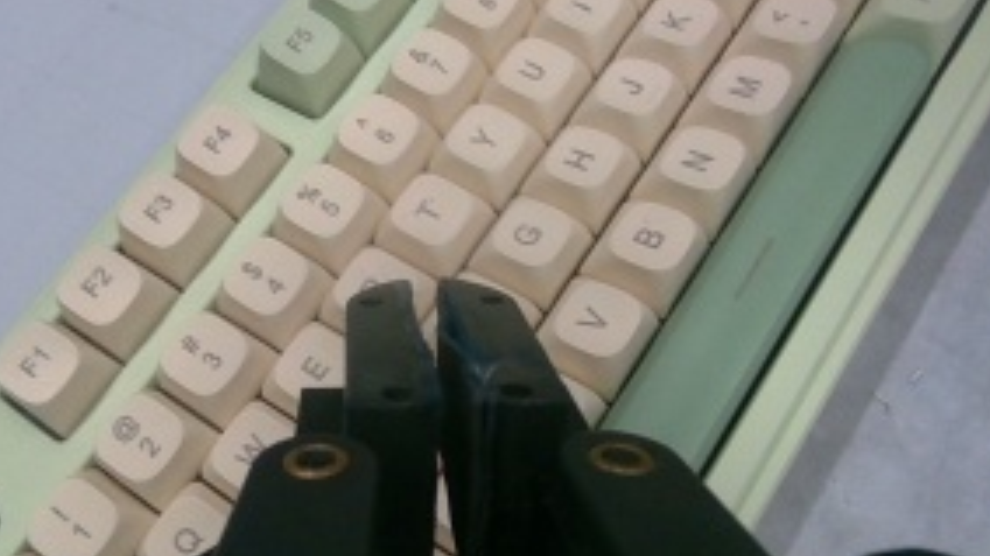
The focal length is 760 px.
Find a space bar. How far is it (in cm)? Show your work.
Location: (697, 372)
Edge pixels: (735, 218), (821, 272)
Size in the image = √((821 − 735)² + (272 − 218)²) = 102 px
Real size ≈ 1.7 cm
Depth = focal length × real size / size in the image = 760 × 1.7 / 102 = 12.7 cm
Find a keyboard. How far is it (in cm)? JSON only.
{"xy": [648, 148], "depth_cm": 14.6}
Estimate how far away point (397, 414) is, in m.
0.08
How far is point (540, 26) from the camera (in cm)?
15.6
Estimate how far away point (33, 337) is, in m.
0.14
